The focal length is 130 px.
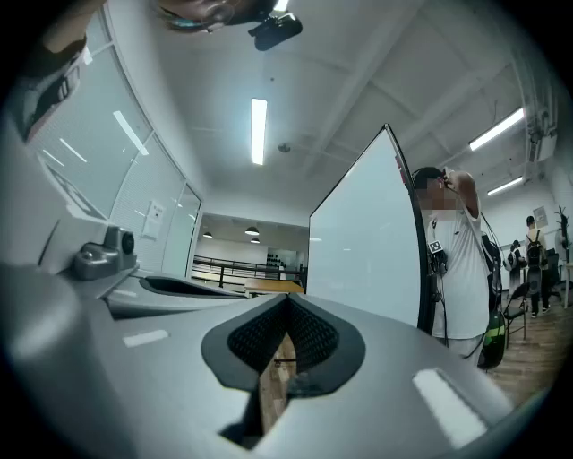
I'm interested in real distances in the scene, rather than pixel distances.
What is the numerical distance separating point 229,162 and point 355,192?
2815 mm

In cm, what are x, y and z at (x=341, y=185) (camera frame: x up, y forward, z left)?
(27.6, 81.5, -34.3)

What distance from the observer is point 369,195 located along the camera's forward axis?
0.54m

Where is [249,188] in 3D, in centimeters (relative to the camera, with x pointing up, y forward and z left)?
(101.5, 334.6, 100.7)

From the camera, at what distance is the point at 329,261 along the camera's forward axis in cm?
88.8

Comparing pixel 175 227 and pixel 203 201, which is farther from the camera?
pixel 203 201

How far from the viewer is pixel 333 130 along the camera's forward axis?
2064mm

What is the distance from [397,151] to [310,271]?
1.17 m

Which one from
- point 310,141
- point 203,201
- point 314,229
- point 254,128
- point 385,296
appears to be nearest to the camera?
point 385,296

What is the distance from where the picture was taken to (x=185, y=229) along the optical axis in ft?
7.95

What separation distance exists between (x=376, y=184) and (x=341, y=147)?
2.54 m

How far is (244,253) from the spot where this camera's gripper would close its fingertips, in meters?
4.99

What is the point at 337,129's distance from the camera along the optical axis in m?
2.06

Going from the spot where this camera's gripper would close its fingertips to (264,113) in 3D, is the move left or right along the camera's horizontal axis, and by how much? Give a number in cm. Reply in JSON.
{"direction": "left", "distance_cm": 30.6}

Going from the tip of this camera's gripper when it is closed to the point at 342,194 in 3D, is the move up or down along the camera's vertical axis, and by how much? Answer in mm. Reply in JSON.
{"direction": "up", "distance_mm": 258}

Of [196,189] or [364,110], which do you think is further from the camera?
[196,189]

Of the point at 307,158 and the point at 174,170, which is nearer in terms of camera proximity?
the point at 174,170

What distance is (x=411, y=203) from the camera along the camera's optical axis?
1.072 ft

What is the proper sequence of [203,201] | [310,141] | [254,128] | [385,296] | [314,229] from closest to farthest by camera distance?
[385,296] → [314,229] → [254,128] → [310,141] → [203,201]

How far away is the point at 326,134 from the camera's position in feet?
7.00

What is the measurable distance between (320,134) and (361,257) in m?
2.45

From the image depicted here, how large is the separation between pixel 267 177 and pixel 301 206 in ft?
3.83

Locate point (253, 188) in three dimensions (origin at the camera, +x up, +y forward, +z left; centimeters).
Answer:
(101.6, 336.3, 89.2)

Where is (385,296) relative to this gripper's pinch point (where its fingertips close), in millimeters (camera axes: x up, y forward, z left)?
(-182, 271, -341)

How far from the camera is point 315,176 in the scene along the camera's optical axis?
306.3 centimetres

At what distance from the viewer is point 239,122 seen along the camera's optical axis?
185.4 centimetres

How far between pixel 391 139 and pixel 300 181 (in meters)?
2.93
